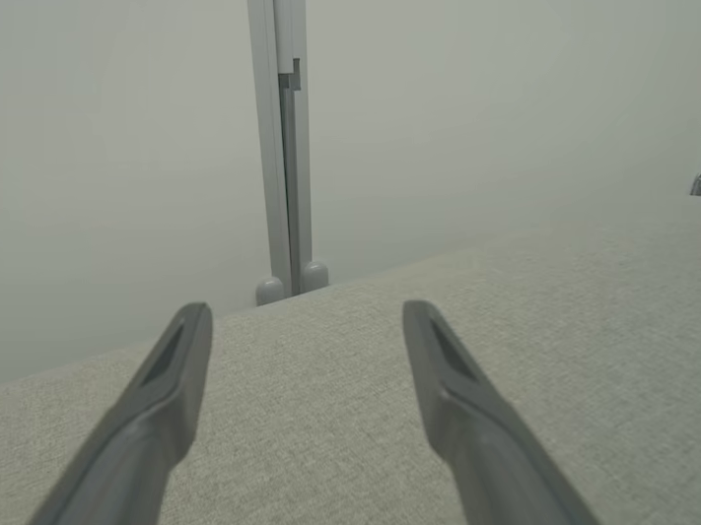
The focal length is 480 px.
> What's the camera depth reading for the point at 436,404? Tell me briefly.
8.3 centimeters or so.
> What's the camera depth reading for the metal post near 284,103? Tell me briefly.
57.8 centimeters or so.
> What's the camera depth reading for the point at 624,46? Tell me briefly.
84.4 centimeters or so.
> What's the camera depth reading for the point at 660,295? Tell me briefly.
32.4 centimeters or so.
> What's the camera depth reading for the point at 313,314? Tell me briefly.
31.5 centimeters or so.
